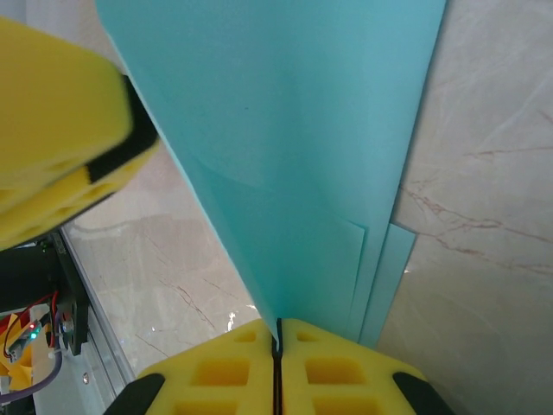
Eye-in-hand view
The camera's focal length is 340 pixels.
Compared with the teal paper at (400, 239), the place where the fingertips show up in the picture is lower.
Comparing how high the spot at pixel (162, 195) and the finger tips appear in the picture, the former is higher.
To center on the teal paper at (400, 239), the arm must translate right.
